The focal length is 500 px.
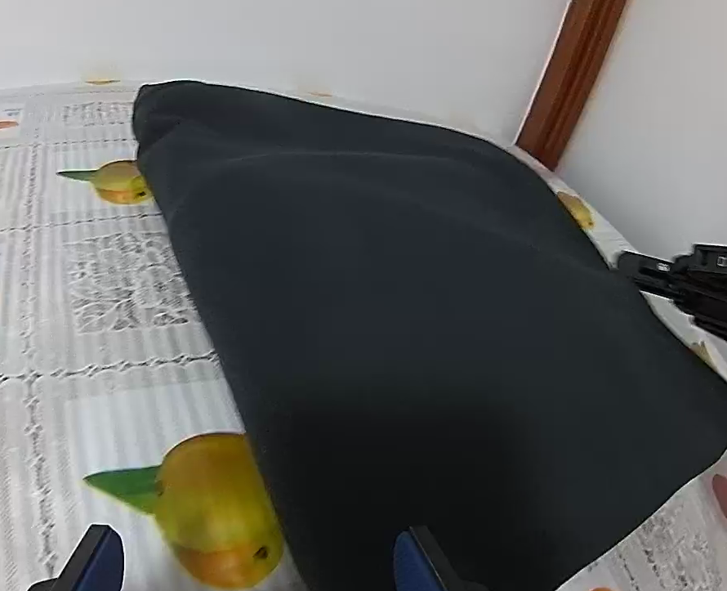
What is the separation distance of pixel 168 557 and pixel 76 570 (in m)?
0.07

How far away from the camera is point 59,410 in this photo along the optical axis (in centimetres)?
16.2

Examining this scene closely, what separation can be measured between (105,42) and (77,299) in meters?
0.36

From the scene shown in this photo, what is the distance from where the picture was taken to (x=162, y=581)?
5.05 inches

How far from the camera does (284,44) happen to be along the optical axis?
51.4 centimetres

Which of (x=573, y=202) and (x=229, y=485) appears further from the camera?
(x=573, y=202)

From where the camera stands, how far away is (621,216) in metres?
0.66

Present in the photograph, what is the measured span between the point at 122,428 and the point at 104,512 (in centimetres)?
3.5

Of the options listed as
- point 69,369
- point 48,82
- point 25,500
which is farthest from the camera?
point 48,82

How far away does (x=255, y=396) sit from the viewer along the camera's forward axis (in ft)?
0.54

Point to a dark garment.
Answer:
(414, 326)

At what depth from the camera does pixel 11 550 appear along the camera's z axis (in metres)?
0.12

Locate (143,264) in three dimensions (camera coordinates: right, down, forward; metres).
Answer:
(-0.111, -0.019, 0.241)

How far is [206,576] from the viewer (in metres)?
0.14

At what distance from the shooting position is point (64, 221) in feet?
0.82

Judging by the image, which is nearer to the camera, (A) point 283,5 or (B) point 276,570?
(B) point 276,570

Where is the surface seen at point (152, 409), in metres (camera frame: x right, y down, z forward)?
(-0.081, 0.043, 0.177)

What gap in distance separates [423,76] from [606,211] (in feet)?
1.05
